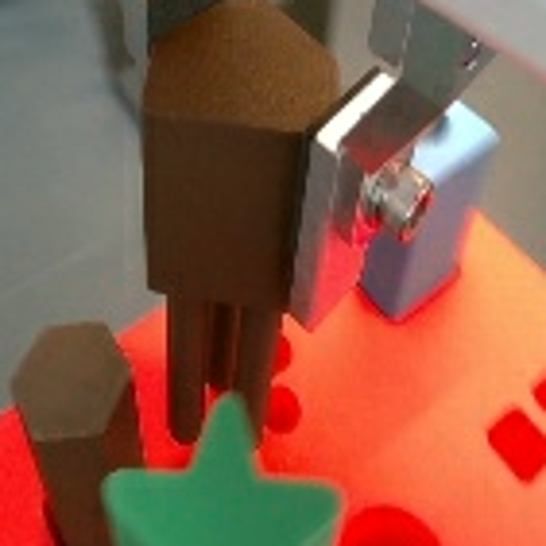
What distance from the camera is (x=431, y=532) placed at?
19.7 cm

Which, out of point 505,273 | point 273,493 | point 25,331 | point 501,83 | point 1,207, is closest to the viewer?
point 273,493

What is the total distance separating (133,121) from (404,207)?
0.30 m

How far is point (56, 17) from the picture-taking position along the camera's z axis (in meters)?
0.45

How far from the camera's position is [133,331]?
9.10 inches

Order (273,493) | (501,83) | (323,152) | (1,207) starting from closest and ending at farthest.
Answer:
(273,493)
(323,152)
(1,207)
(501,83)

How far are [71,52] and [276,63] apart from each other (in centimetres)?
34.2

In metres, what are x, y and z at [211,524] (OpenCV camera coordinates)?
(-0.009, 0.027, 0.085)

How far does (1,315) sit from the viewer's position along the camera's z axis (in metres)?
0.30

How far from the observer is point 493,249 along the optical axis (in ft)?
0.88

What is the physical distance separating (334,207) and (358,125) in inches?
0.45

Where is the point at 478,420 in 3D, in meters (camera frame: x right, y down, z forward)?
(0.072, 0.039, 0.221)

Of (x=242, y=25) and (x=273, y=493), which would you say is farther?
(x=242, y=25)

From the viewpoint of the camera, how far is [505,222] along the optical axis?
1.171 feet

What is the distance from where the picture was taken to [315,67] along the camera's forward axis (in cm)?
13.2

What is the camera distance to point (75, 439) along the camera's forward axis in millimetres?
149

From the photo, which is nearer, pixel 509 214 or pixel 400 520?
pixel 400 520

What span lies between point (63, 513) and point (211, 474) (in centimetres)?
9.6

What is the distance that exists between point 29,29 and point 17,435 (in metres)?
0.31

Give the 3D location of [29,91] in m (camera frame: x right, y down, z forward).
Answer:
(-0.165, -0.093, 0.402)

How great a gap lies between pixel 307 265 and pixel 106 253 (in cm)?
22.2

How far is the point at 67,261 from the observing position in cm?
32.0

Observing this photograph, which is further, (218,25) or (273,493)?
(218,25)
